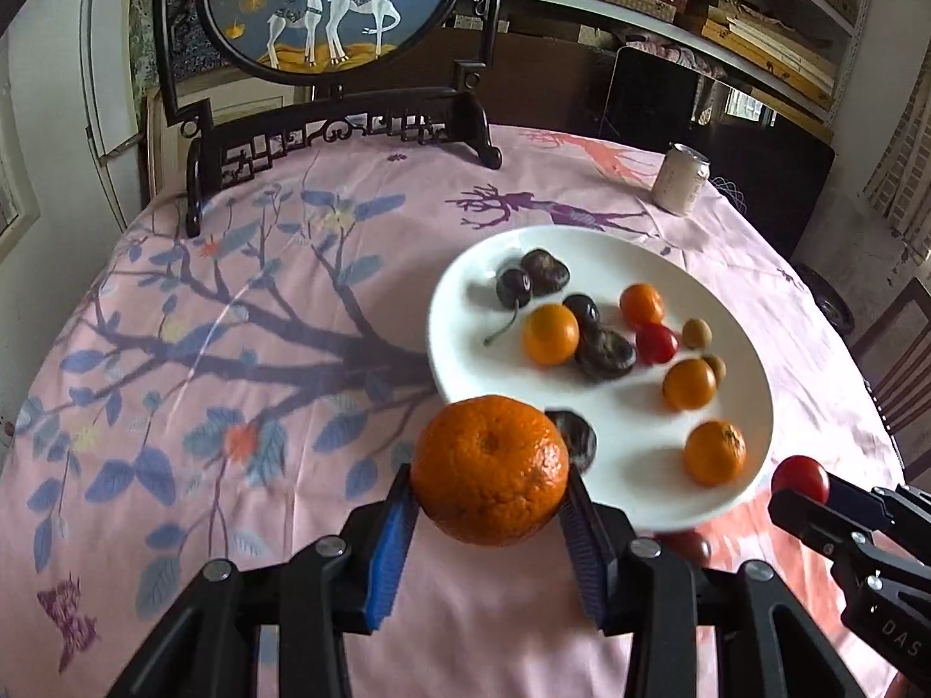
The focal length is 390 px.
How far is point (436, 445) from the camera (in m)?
0.103
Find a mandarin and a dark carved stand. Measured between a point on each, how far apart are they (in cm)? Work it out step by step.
Mandarin: pixel (491, 458), depth ≈ 9.9 cm
Dark carved stand: pixel (228, 154), depth ≈ 33.7 cm
Difference across the image ≈ 41.2 cm
Depth difference = 33.7 − 9.9 = 23.8 cm
Distance = √(difference across the image² + depth difference²) = √(41.2² + 23.8²) = 47.6 cm
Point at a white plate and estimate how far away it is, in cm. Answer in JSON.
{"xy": [637, 473], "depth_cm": 21.8}
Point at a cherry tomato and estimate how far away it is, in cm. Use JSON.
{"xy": [655, 343], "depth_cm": 25.9}
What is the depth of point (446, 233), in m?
0.336
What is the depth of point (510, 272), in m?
0.267
